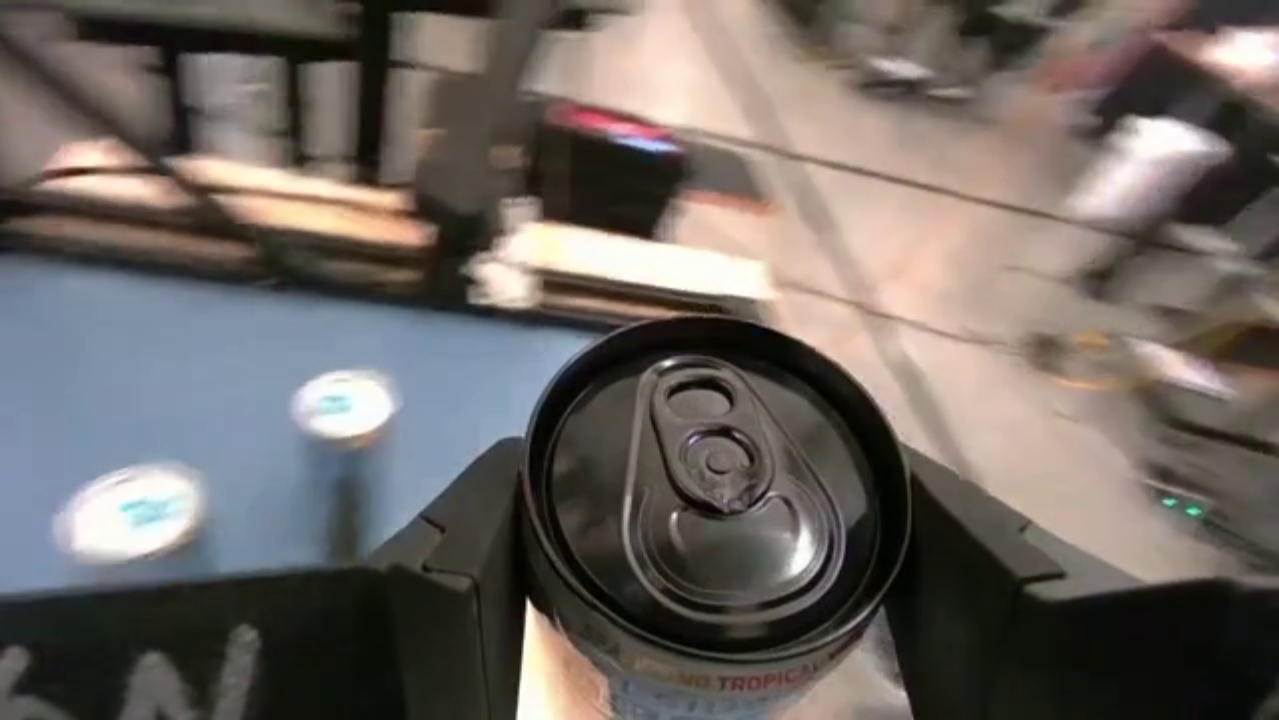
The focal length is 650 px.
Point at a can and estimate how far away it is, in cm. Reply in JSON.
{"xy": [716, 481], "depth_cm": 9.1}
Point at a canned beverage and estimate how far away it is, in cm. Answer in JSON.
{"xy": [130, 521], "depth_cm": 31.3}
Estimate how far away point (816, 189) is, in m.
3.017
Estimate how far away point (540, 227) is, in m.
0.782
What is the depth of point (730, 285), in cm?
83.4
